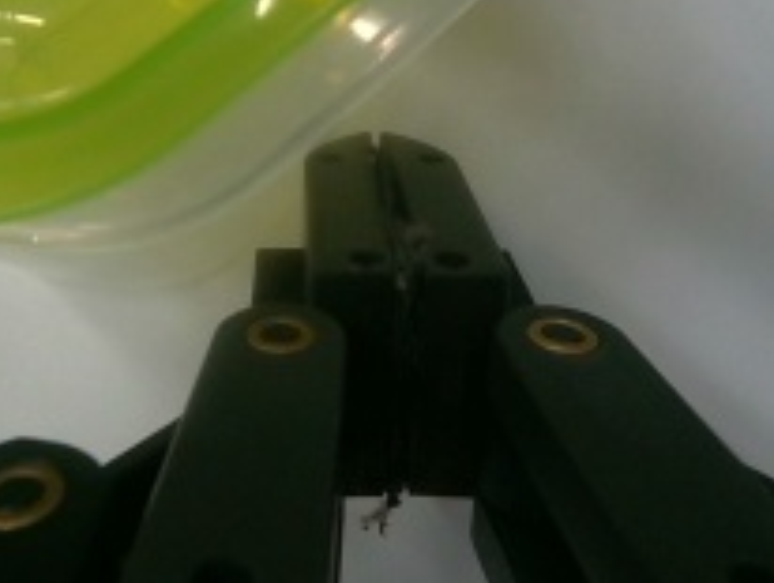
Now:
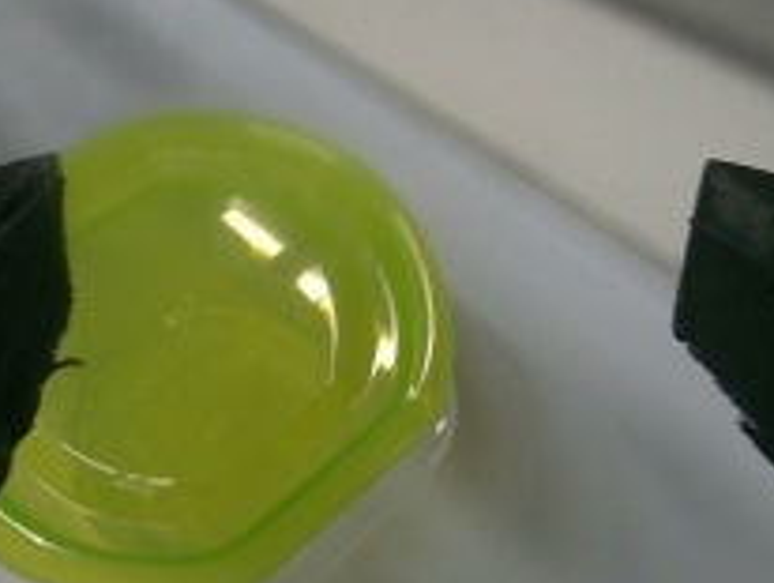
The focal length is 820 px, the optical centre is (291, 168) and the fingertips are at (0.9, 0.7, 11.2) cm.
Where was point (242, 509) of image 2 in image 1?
[122, 49]
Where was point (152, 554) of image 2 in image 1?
out of view
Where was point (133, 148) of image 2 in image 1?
out of view
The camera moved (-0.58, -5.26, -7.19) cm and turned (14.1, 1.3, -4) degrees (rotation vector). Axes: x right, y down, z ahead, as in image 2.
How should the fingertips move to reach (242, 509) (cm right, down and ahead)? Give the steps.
In image 1: (122, 49)
Lens distortion: small
Without the rotation = (122, 49) rotated by (-14.1, -1.3, 4) degrees = (105, 240)
Disparity in y = 240 - 509 = -269 px
Pixels from centre = 240 - 168 = 72 px
Depth = (focal length * move down - pixels from centre * move ahead) / disparity = (820 * (-5.26) - 72 * (-7.19)) / (-269) = (-4313.2 - (-517.68)) / (-269) = -3795.52 / (-269) = 14.1 cm
Right of the camera = (x - centre x) * depth / focal length = (242 - 291) * 14.1 / 820 = -0.8 cm
Down from the camera = (y - centre y) * depth / focal length = (509 - 168) * 14.1 / 820 = 5.9 cm
Offset = (right, down, depth) - fingertips = (-0.8, 5.9, 14.1) - (0.9, 0.7, 11.2) = (-1.7, 5.2, 2.9) cm
Between the fingers? no
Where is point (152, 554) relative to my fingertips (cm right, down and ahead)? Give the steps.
In image 1: out of view, so can't triangulate
Depth by eye ~ 13.2 cm
Right of the camera = (x - centre x) * depth / focal length = (152 - 291) * 13.2 / 820 = -2.2 cm
Down from the camera = (y - centre y) * depth / focal length = (554 - 168) * 13.2 / 820 = 6.2 cm
Offset = (right, down, depth) - fingertips = (-2.2, 6.2, 13.2) - (0.9, 0.7, 11.2) = (-3.1, 5.5, 2.0) cm
Between the fingers? no
